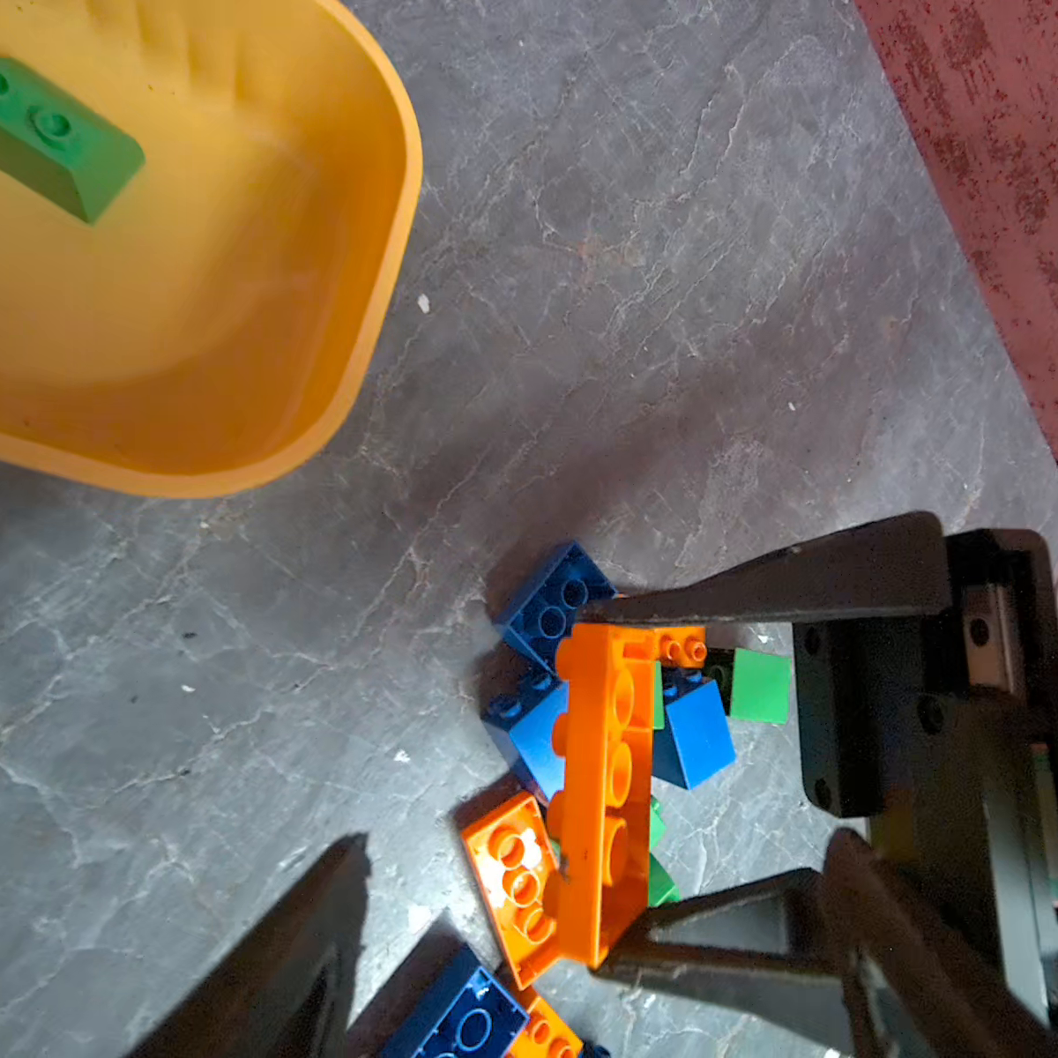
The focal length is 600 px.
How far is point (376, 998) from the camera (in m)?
0.228
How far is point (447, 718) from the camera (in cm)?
25.3
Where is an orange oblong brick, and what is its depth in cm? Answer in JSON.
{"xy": [604, 663], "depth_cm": 13.1}
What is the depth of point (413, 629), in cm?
25.0
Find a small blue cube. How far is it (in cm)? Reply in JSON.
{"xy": [692, 743], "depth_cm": 27.6}
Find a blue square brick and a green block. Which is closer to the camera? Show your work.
Blue square brick: pixel (569, 582), depth ≈ 26.6 cm
Green block: pixel (33, 130), depth ≈ 17.7 cm
Depths: 17.7 < 26.6
Closer to the camera: green block
